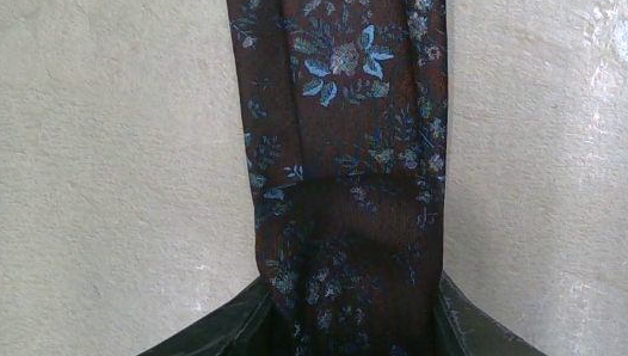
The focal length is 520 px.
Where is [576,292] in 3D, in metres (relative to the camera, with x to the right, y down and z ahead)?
(0.079, 0.034, 0.145)

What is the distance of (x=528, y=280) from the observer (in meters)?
0.148

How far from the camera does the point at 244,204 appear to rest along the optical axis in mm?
162

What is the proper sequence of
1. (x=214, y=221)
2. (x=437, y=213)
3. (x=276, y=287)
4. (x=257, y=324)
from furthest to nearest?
(x=214, y=221), (x=437, y=213), (x=276, y=287), (x=257, y=324)

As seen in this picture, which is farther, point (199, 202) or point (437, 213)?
point (199, 202)

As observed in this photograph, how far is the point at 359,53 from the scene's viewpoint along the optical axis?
5.72 inches

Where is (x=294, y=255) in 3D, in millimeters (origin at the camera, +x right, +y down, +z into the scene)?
(-5, 20, 136)

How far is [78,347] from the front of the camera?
17.6 cm

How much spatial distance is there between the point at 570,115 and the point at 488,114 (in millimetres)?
24

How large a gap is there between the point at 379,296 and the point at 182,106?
0.085 metres

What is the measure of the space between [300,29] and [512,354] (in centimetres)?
10.5

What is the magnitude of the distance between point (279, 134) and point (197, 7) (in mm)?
47

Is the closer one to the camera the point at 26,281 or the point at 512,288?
the point at 512,288

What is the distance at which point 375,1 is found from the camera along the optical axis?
14.4 cm

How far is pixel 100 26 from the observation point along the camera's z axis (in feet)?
0.548

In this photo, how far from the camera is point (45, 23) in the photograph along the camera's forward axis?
17.0 centimetres

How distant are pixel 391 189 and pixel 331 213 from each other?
18 millimetres

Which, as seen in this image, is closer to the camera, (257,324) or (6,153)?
(257,324)

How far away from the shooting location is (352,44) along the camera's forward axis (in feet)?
0.477

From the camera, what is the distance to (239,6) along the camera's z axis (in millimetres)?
151

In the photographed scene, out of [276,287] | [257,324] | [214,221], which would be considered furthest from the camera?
[214,221]

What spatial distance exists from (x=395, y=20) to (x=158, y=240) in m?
0.099

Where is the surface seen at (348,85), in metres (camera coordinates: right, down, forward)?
(0.010, -0.026, 0.146)
